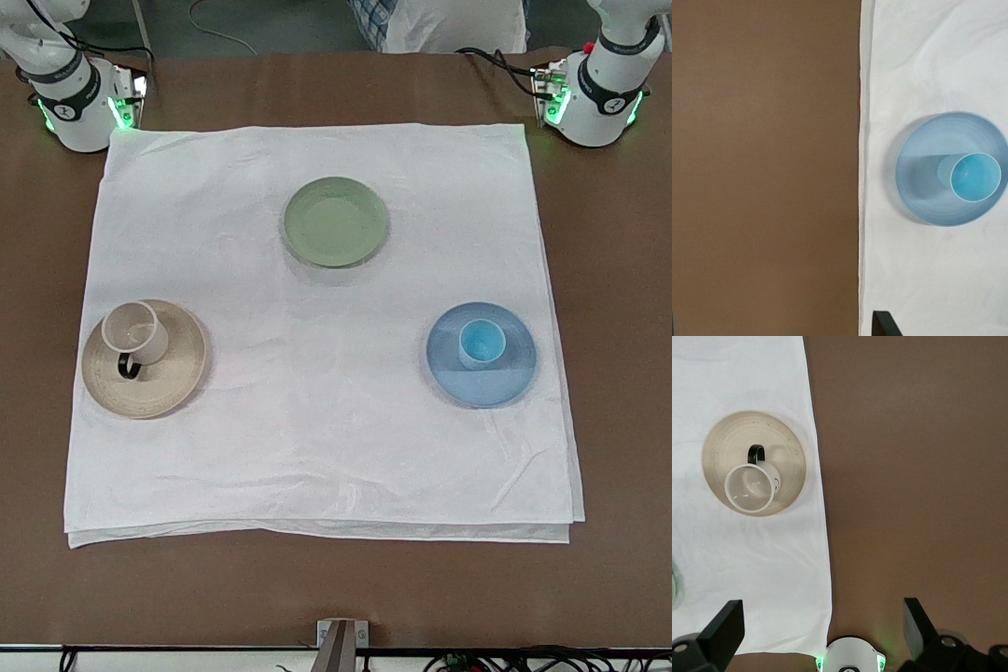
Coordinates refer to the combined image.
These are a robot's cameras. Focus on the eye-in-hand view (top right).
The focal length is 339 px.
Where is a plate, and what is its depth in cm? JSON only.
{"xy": [920, 177], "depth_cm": 59.7}
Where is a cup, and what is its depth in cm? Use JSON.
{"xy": [974, 175], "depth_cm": 55.2}
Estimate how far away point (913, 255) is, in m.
0.63
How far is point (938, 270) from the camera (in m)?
0.64
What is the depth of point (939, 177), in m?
0.59
